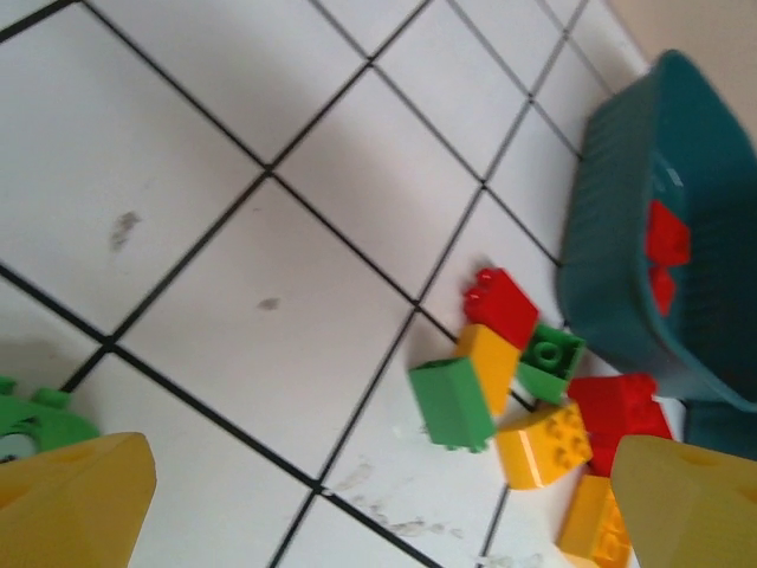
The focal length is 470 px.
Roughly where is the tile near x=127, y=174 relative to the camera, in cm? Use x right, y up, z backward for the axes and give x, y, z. -9.8, 4.4, -18.2
